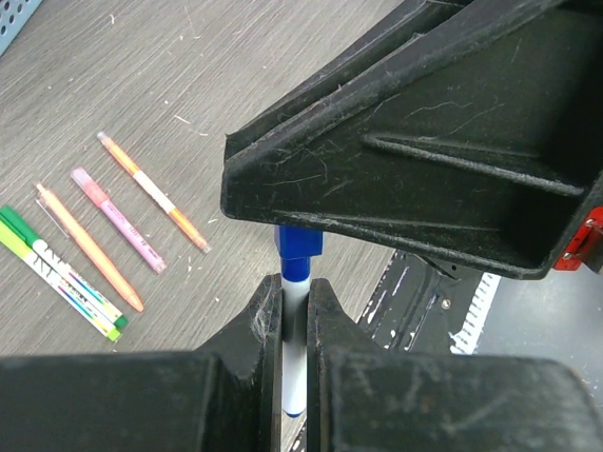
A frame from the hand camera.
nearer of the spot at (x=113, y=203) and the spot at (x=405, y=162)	the spot at (x=405, y=162)
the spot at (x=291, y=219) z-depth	9.7 cm
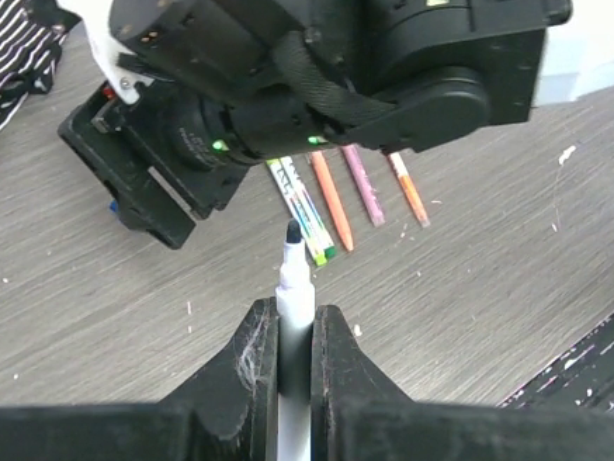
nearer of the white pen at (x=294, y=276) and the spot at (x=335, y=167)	the white pen at (x=294, y=276)
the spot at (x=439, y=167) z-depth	53.6 cm
